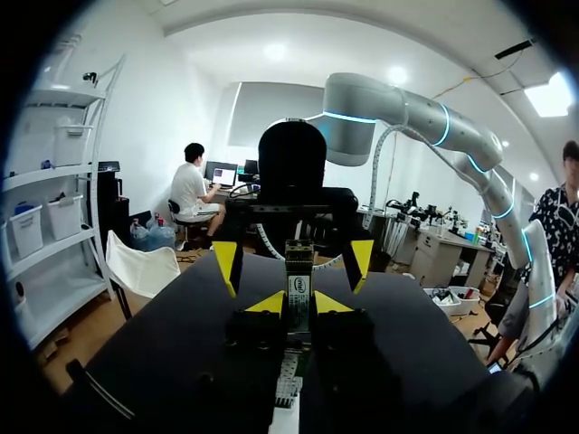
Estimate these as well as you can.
Assess if point (180, 116) is at a larger distance from the camera than the optical module at (298, 291). True or false? true
Assess if point (204, 243) is at a larger distance from the camera than point (327, 128). True or false? true
Assess if point (409, 316) is at a larger distance from the camera than point (186, 183). True or false? false
Assess if point (401, 167) is at a larger distance from the camera than point (212, 337). True or false? true
How far is the optical module at (298, 291) located from point (204, 243)? Report lengths in millimetres. roughly 2481 millimetres
